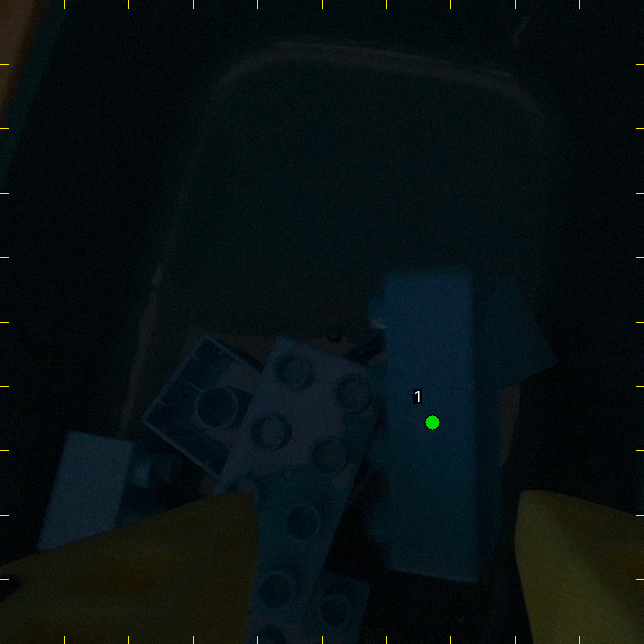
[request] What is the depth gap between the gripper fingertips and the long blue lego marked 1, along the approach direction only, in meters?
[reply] 0.022 metres.
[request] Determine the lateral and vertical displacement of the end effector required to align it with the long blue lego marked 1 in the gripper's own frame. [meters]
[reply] Right: 0.010 metres and up: 0.004 metres.
